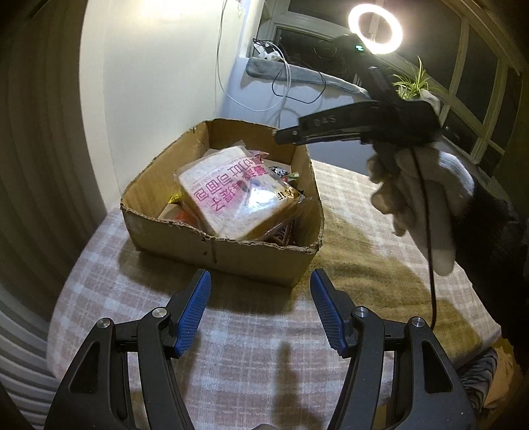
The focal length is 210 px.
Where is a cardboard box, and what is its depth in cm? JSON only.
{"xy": [250, 259], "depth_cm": 14.8}
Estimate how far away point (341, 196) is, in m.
0.324
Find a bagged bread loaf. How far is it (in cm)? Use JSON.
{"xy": [239, 200], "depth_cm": 17.8}
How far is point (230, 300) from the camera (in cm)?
16.4
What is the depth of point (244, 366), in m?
0.125
